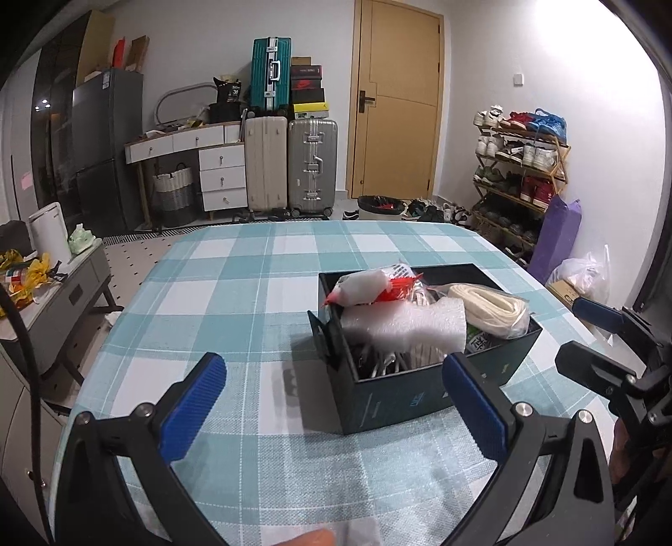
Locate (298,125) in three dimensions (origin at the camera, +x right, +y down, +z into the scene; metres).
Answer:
(-0.244, -1.066, 1.554)

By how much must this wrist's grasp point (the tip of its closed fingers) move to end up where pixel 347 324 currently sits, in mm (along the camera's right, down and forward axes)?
(11, -1, 57)

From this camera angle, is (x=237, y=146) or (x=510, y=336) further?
(x=237, y=146)

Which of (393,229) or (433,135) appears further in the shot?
(433,135)

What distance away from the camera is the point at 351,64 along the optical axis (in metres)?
1.672

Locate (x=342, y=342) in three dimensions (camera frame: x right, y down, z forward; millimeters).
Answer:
(5, 41, 164)

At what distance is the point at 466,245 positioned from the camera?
1.672 ft

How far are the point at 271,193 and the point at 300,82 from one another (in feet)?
2.924

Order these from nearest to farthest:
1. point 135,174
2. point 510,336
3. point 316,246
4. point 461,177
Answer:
point 510,336 → point 316,246 → point 135,174 → point 461,177

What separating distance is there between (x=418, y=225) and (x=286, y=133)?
1.442 m

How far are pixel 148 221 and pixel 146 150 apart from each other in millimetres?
635

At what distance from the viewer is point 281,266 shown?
389 mm

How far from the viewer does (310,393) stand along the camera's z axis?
0.676 ft

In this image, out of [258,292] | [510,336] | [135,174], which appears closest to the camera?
[510,336]

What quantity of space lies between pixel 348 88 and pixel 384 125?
47.7 cm

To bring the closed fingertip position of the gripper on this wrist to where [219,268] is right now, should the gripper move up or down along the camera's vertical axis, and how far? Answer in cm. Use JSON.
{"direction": "up", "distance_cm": 5.1}

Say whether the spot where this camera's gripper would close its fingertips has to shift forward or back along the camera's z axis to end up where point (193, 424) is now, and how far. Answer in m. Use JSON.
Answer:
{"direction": "back", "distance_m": 0.061}

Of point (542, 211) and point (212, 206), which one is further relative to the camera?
point (212, 206)

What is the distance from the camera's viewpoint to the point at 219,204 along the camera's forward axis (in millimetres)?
1784

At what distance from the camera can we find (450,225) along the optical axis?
2.027 feet

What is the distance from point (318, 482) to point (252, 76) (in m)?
2.032

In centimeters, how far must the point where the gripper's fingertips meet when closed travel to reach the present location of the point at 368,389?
3.8

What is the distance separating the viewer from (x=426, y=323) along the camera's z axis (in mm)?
172

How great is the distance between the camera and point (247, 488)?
12.8 cm

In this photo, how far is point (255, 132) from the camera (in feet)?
5.044

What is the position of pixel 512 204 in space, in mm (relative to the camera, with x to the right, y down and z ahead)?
(1178, -490, 1357)

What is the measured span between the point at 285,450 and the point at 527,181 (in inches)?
64.57
